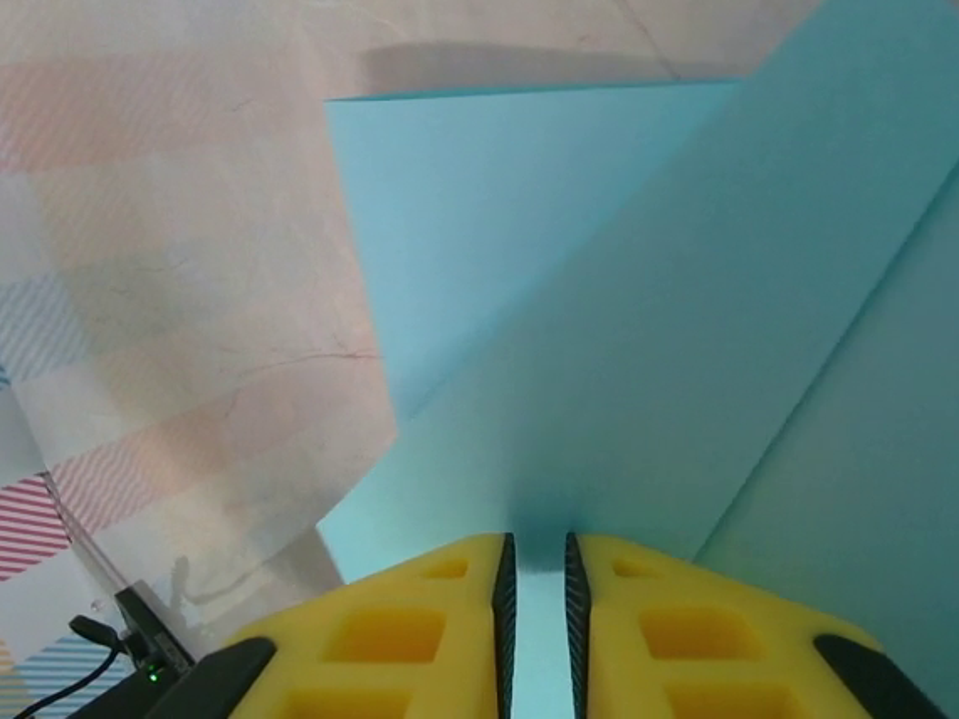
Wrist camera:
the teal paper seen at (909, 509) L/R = right
